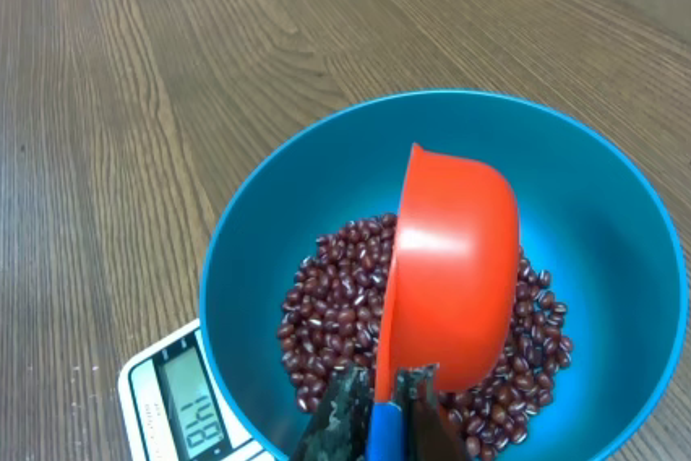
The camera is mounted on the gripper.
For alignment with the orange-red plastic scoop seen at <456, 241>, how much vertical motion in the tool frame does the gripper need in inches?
up 0.7
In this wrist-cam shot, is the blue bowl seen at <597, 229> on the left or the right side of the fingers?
right
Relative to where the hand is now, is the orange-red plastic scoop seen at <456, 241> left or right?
right
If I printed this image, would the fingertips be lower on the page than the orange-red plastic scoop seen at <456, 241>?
yes
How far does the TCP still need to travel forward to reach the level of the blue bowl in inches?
4.9
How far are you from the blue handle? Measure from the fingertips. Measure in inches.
1.0
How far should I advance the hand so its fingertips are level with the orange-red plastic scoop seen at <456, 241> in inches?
1.2
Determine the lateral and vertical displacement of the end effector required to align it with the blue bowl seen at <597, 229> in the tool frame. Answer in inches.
right 3.3; down 1.1
